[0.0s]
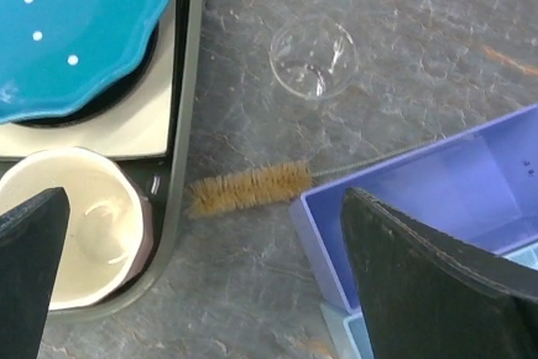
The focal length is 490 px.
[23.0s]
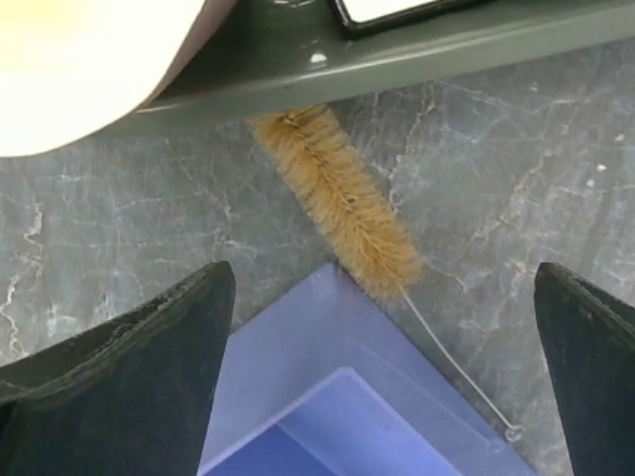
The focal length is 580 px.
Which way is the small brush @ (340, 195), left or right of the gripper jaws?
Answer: left
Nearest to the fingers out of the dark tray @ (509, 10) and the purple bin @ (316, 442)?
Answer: dark tray
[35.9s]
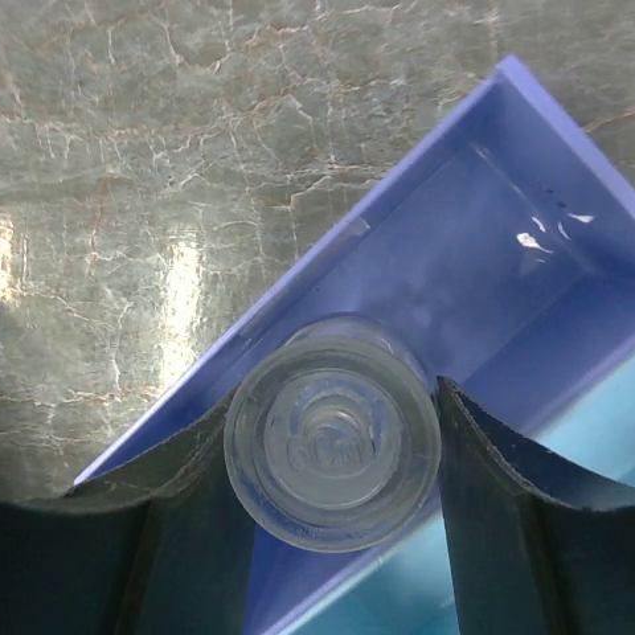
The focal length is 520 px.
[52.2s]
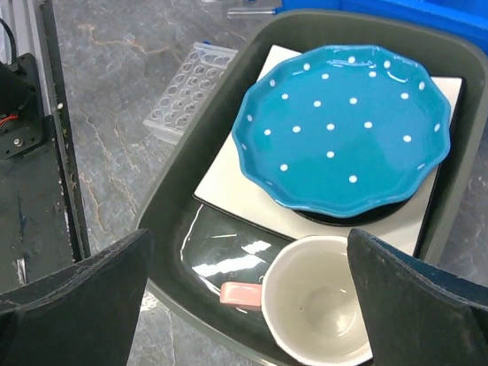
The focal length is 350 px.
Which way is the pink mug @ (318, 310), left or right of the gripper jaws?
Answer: right
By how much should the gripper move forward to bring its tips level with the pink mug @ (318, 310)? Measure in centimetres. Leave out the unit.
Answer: 3.8
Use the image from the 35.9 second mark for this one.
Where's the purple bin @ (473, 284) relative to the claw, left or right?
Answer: right
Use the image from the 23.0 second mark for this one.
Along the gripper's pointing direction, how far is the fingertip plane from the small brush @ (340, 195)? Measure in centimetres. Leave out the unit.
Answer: 5.2
